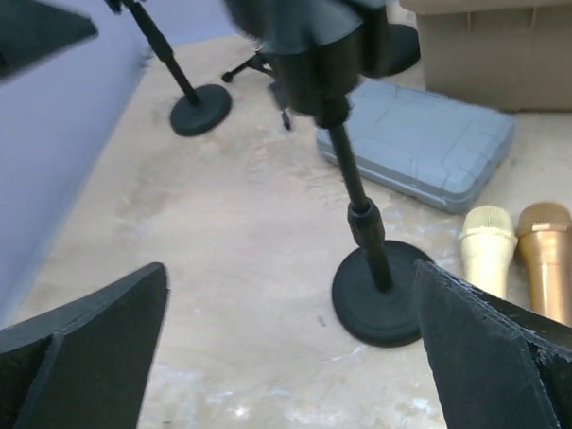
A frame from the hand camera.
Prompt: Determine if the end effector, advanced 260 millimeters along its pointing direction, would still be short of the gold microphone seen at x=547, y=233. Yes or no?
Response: no

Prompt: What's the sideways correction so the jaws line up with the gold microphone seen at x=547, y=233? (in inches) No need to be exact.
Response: right: 9 inches

